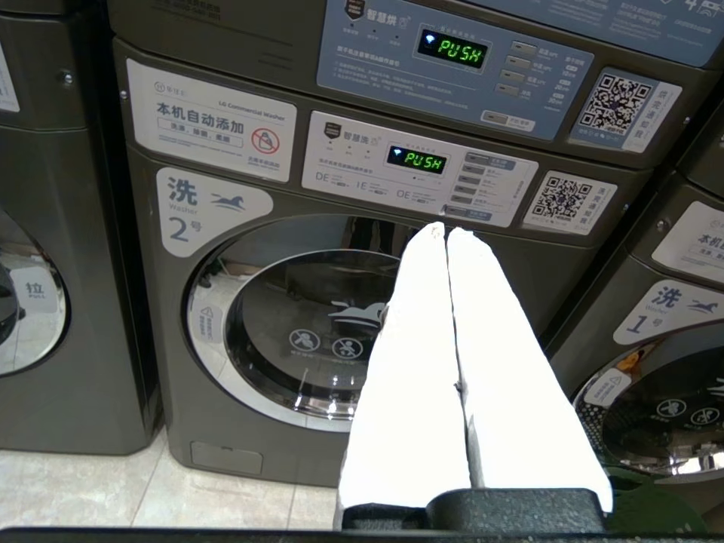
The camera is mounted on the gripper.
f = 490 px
[request] which of pixel x=328, y=371 and pixel x=1, y=208 does the camera see from farther away
[reply] My answer is pixel x=328, y=371.
[request] What's the depth to pixel x=130, y=107? Measure in millimeters.
[reply] The depth is 592 millimetres.
[request] Does pixel x=691, y=114 fall at a range of less than 300 millimetres from the camera? Yes or no?
[reply] no
